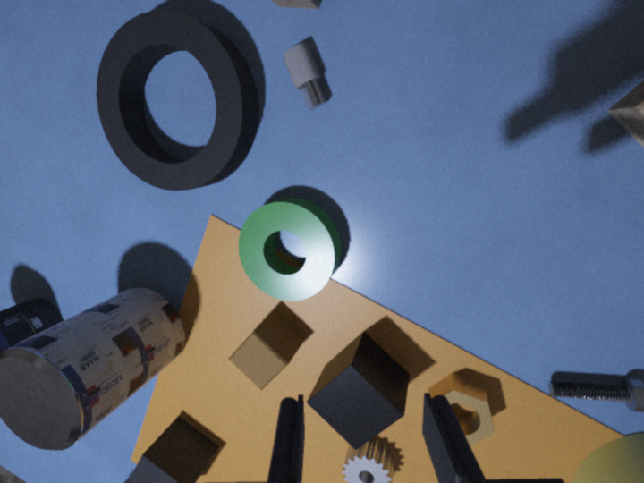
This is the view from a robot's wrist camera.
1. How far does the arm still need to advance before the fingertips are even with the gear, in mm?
141 mm.
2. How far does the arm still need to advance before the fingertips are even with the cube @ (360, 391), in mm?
116 mm.
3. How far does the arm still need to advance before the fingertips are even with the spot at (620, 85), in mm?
123 mm.
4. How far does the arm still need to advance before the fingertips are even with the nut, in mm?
121 mm.
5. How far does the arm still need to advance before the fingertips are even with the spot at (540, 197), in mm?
133 mm.
